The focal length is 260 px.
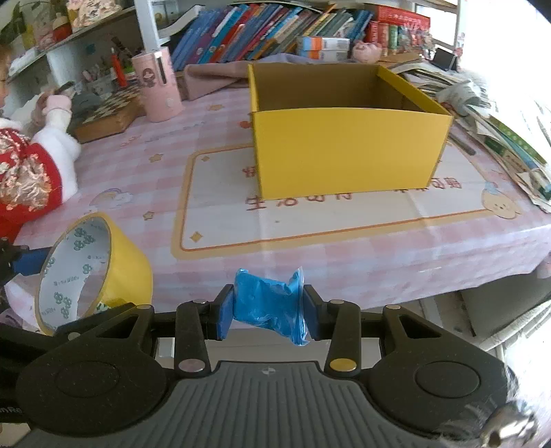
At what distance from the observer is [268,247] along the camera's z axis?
0.269m

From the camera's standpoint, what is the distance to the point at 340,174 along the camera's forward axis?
28.7 centimetres

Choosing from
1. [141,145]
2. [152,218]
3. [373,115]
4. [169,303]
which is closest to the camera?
[373,115]

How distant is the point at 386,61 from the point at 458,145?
0.370 metres

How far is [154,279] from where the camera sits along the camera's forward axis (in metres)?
0.259

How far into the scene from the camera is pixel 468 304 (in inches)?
32.94

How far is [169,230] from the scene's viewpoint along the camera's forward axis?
29.4 centimetres

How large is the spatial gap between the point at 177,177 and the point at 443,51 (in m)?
0.840

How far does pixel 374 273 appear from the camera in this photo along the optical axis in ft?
0.873

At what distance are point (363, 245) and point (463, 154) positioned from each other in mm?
335

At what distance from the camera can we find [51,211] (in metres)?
0.345

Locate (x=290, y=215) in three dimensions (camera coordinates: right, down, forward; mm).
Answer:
(28, -17, 296)

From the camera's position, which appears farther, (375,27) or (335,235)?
(375,27)

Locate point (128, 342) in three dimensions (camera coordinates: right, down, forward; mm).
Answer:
(-39, 32, 60)

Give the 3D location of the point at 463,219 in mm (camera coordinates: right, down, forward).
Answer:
(266, -14, 274)

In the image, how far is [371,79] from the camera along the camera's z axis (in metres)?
0.377

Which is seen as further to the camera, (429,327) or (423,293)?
(423,293)

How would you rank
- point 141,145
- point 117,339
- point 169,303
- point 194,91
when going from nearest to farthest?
point 117,339 → point 169,303 → point 141,145 → point 194,91

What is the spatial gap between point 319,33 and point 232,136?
50.0cm

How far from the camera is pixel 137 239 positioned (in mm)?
288

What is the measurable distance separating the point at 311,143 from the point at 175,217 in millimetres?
184

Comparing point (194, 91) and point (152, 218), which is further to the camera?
point (194, 91)

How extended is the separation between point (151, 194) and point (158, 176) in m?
0.039
